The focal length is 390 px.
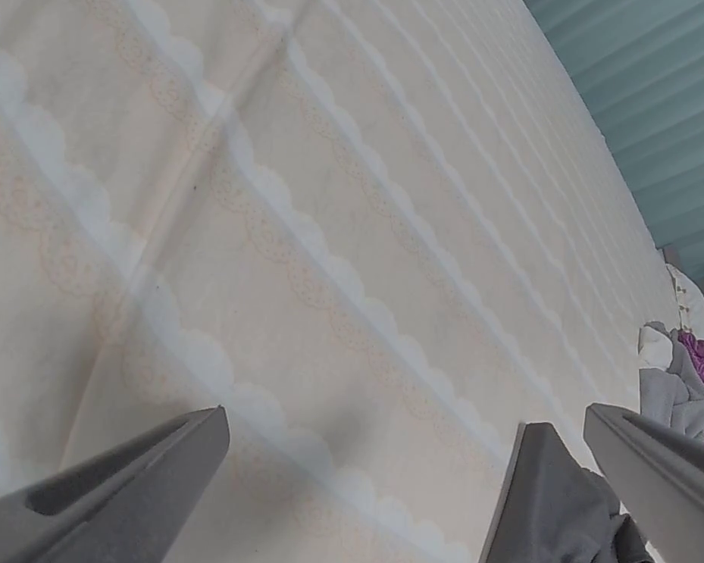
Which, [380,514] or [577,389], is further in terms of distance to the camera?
[577,389]

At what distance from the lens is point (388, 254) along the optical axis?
0.736ft

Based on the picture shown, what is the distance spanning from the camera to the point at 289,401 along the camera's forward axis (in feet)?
0.531

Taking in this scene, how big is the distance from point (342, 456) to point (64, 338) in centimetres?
11.8

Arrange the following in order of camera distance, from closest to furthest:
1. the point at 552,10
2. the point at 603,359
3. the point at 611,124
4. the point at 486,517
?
the point at 486,517, the point at 603,359, the point at 552,10, the point at 611,124

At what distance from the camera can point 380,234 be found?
22.4 centimetres

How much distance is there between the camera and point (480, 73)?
411 millimetres

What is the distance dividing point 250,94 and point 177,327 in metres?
0.121

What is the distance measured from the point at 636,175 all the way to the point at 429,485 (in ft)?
5.684

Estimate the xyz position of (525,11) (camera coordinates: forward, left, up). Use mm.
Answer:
(883, -481, 763)

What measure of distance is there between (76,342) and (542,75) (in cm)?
87.1

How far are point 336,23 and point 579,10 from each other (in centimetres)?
142.0

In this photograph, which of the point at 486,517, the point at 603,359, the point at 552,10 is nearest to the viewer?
the point at 486,517

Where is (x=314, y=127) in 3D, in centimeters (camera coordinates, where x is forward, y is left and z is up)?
(21.0, 2.2, 8.5)

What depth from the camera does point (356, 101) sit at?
0.241m

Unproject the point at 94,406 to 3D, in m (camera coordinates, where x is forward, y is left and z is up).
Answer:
(0.115, 0.083, -0.041)

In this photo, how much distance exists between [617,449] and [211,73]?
21.4 cm

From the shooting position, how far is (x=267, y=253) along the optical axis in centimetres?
17.4

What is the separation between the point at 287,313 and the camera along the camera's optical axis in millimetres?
173

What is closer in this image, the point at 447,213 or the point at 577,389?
the point at 447,213

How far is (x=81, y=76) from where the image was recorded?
130mm

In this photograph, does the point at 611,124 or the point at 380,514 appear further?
the point at 611,124

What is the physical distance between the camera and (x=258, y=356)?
0.158m
